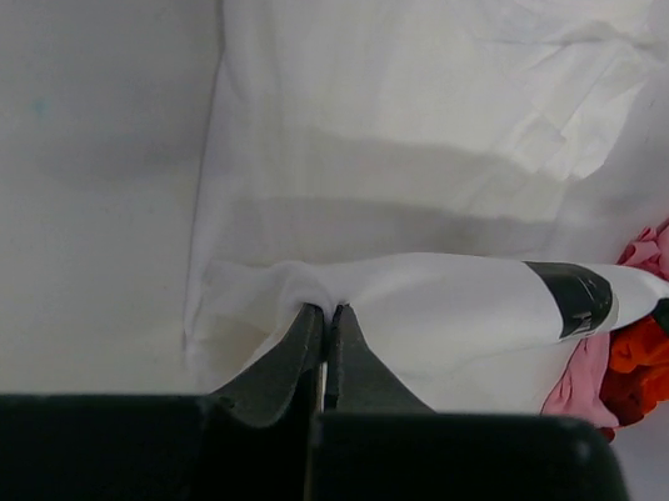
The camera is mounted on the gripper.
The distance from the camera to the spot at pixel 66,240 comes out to 0.183 meters.
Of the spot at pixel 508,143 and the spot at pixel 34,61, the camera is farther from the spot at pixel 508,143.
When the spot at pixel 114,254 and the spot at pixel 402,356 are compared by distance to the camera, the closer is the spot at pixel 402,356.
